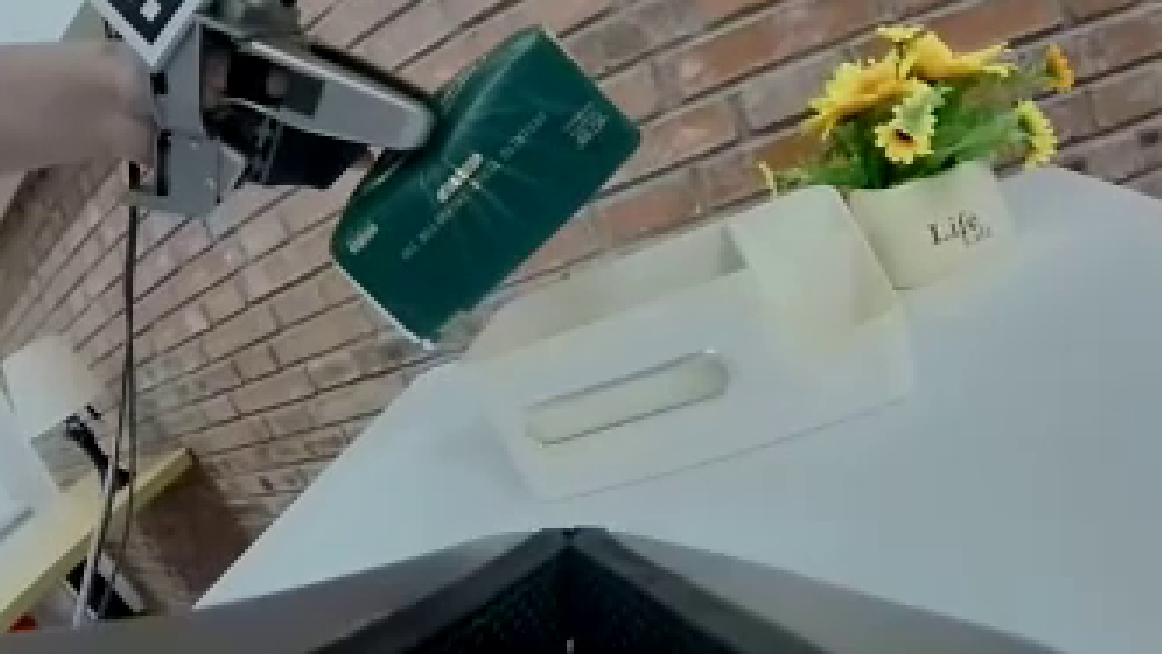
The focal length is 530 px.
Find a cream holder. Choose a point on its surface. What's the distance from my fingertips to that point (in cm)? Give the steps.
Where the fingertips would meet: at (543, 540), depth ≈ 10.7 cm
Cream holder: at (677, 368), depth ≈ 27.7 cm
Forward = object depth − fingertip depth = 27.7 − 10.7 = 17.0 cm
Right of the fingertips ≈ 6.1 cm
Down from the fingertips ≈ -1.2 cm
Straight-line distance = √(forward² + right² + down²) = √(17.0² + 6.1² + (-1.2)²) = 18.1 cm
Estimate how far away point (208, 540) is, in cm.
115.1
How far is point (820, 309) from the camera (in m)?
0.27
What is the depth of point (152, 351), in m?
0.92
